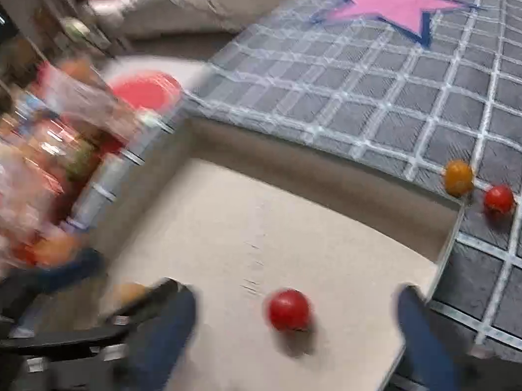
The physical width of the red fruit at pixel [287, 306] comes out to 2.1 centimeters.
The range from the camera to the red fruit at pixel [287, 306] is 13.8 centimeters.
